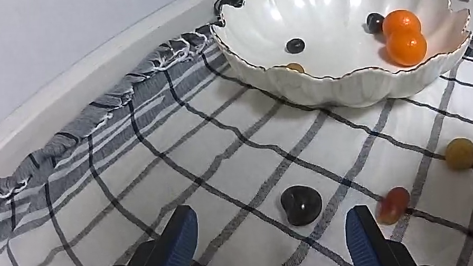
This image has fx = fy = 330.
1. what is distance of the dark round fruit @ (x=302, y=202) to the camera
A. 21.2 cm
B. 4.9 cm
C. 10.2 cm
A
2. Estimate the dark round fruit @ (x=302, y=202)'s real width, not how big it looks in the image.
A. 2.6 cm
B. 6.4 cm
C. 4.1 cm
A
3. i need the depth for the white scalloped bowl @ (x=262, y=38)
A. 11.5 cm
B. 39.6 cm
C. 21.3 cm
B
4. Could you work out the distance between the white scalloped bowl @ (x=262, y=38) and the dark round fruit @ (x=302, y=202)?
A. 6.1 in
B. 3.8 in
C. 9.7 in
C
